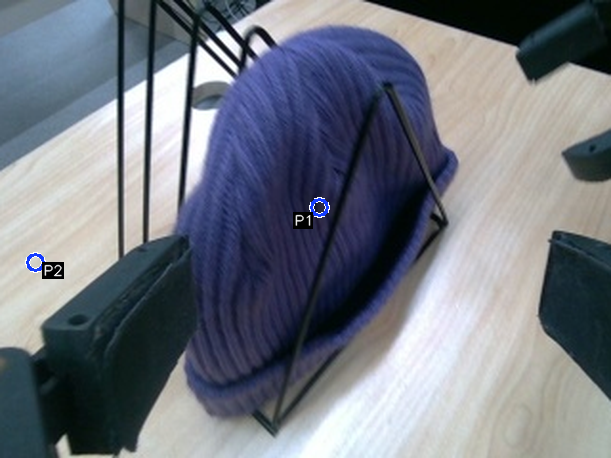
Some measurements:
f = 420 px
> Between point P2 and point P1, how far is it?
27.5 centimeters
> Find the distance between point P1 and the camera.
16.7 centimeters
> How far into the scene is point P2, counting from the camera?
33.3 centimeters
